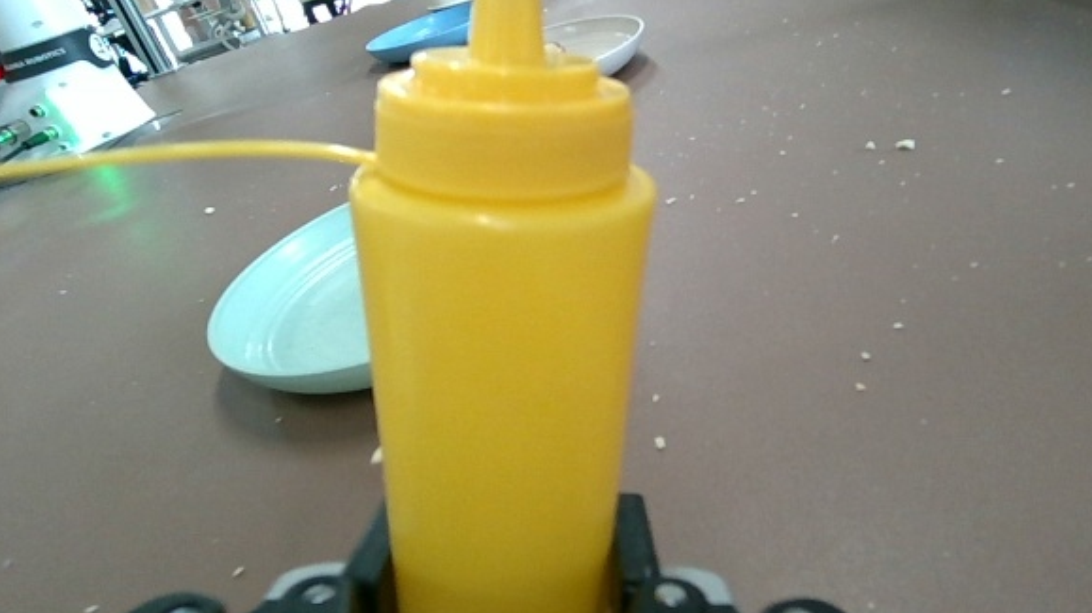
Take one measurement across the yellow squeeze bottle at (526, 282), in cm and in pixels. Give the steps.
True span ≈ 3.8 cm
Edge pixels: (364, 282), (640, 282)
Span in pixels = 640 - 364 = 276 px
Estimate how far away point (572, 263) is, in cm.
9.2
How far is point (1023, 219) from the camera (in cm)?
29.3
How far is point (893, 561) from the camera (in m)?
0.184
